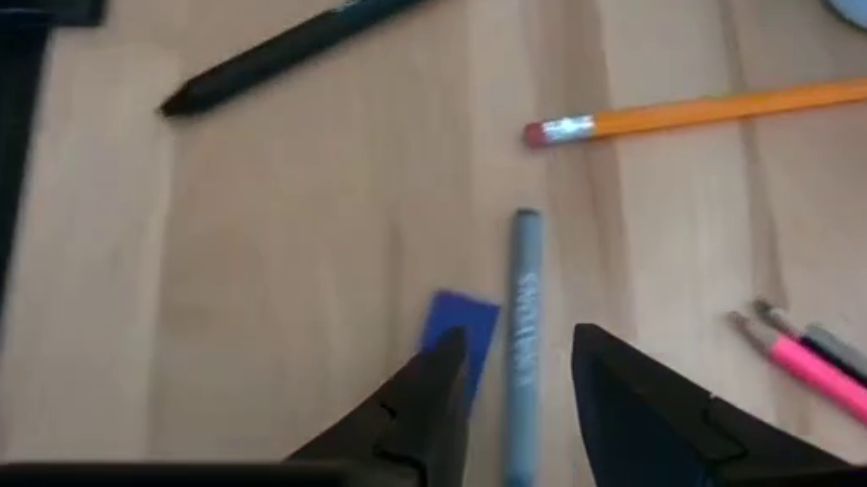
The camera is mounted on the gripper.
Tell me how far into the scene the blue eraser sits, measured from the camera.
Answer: 0.162 meters.
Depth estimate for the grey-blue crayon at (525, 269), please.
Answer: The grey-blue crayon at (525, 269) sits about 0.166 meters away.
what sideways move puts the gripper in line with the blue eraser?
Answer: It comes to 0.013 meters left.
